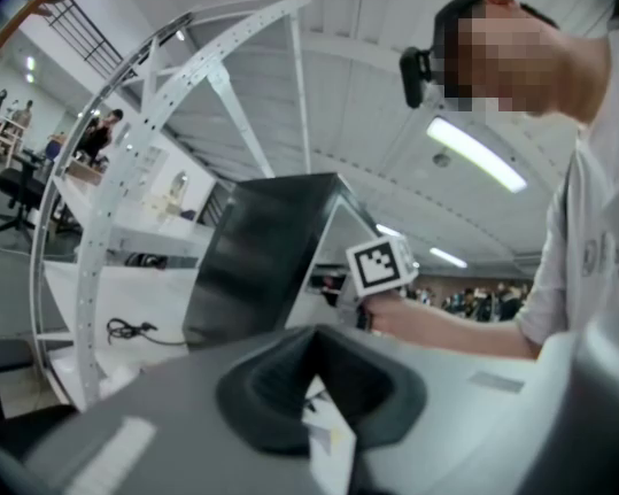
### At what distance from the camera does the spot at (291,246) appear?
231mm

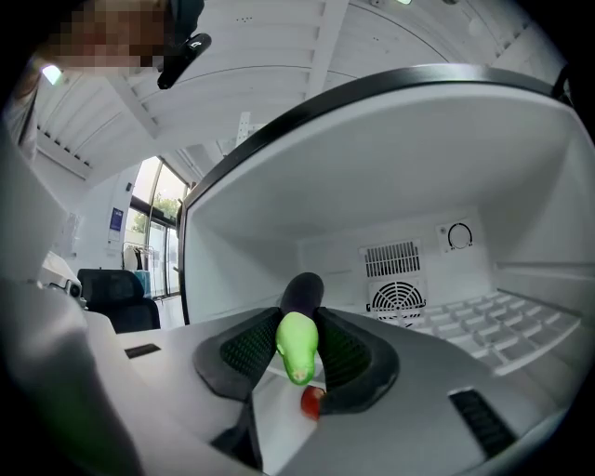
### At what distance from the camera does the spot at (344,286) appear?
234mm

